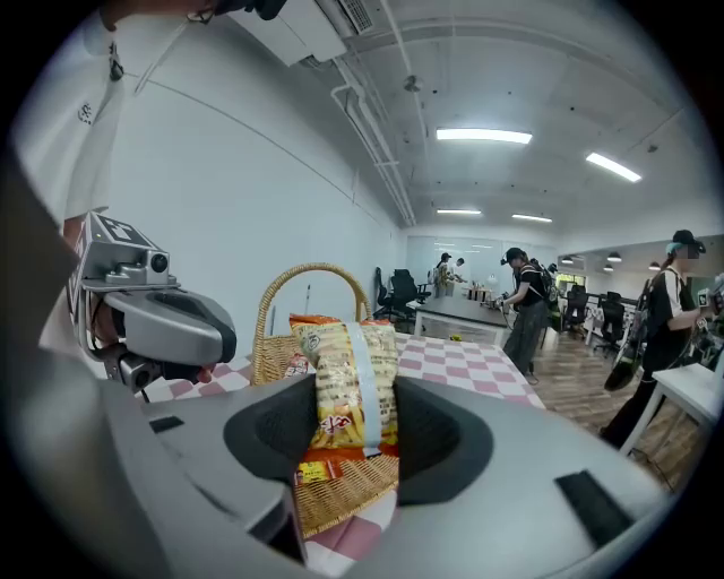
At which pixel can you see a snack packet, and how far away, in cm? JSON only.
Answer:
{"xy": [343, 380], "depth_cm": 7.8}

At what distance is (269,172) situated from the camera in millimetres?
1108

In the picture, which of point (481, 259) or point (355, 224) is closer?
point (355, 224)

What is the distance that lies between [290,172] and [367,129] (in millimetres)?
1098

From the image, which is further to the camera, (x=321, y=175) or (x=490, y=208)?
(x=490, y=208)

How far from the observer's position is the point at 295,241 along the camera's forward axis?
1.50 metres

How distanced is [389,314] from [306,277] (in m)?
2.30

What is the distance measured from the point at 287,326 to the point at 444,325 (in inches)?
119.07

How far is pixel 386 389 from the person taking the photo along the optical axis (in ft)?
0.27

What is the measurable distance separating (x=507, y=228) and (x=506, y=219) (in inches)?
10.62

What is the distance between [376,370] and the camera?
0.08 metres

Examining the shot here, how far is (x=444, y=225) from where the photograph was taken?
187.47 inches

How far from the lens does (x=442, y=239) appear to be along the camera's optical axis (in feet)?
15.84

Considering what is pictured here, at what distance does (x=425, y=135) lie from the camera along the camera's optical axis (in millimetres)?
1719

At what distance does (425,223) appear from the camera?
4.98 m

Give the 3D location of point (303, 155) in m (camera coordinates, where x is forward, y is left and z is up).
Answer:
(1.381, 0.569, 1.302)

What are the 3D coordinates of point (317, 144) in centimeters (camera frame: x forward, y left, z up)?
(150.3, 48.2, 156.8)

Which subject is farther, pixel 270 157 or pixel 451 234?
pixel 451 234
